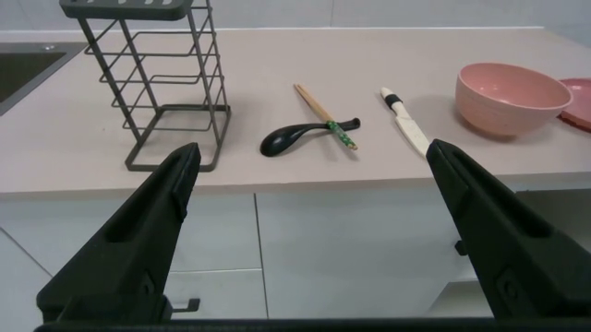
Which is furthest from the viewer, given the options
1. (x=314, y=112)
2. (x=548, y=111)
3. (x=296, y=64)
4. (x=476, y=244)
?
(x=296, y=64)

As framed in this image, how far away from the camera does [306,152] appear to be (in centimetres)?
42.6

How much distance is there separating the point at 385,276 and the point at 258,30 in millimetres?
693

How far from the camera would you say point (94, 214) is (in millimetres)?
421

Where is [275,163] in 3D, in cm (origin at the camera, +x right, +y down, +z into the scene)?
(-2.5, -0.8, 40.9)

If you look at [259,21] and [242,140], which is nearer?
[242,140]

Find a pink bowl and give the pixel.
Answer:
(511, 97)

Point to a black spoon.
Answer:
(279, 141)

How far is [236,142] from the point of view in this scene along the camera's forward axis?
44.2 centimetres

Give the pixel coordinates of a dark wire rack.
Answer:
(158, 83)

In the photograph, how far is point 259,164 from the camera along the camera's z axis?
40.7 cm

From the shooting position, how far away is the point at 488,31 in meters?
0.854

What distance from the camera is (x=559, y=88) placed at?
439mm

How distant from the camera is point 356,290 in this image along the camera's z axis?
642mm

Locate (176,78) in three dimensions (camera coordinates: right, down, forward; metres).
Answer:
(-0.232, -0.179, 0.592)

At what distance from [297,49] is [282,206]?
0.457m

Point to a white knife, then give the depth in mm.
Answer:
[405,120], 479 mm

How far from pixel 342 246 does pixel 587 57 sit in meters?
0.777

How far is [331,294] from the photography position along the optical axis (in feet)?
2.123

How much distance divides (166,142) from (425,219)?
0.415m

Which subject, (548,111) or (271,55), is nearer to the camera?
(548,111)
